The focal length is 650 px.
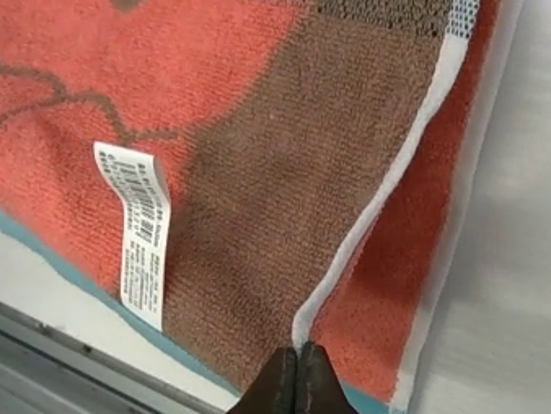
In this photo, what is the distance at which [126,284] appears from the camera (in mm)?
188

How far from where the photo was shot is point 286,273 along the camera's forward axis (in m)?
0.176

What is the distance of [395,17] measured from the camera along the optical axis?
0.564 ft

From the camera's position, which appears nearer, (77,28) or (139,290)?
(139,290)

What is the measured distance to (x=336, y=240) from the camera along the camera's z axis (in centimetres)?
17.3

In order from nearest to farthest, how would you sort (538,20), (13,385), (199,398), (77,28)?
1. (538,20)
2. (77,28)
3. (199,398)
4. (13,385)

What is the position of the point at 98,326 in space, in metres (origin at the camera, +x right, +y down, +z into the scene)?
(-0.083, 0.057, 0.307)

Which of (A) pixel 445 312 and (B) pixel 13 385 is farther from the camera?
(B) pixel 13 385

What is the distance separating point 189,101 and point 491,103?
9.2 centimetres

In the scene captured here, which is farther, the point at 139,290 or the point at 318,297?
the point at 139,290

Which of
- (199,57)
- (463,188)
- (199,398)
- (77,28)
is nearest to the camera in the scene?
(463,188)

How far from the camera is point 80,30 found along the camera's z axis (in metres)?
0.240

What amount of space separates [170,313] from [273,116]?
64 mm

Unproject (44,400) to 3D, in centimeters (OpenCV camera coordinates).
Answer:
(-12.7, 10.6, 35.4)

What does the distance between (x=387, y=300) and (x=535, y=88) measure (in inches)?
3.02

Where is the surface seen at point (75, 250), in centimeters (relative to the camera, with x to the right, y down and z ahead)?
(-5.9, 1.3, 19.6)

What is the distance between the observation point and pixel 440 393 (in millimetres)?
200

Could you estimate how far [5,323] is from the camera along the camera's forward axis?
1.181 feet

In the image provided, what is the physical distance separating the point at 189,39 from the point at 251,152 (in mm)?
46

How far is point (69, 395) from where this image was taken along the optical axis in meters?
0.337

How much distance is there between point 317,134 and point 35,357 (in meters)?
0.240

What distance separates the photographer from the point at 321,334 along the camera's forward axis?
0.703ft

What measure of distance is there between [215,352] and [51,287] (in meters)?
0.173
